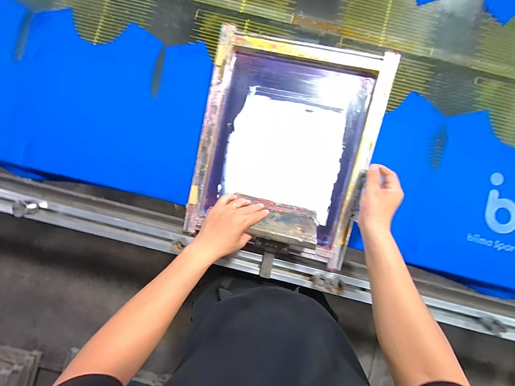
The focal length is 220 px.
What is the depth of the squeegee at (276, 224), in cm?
48.9
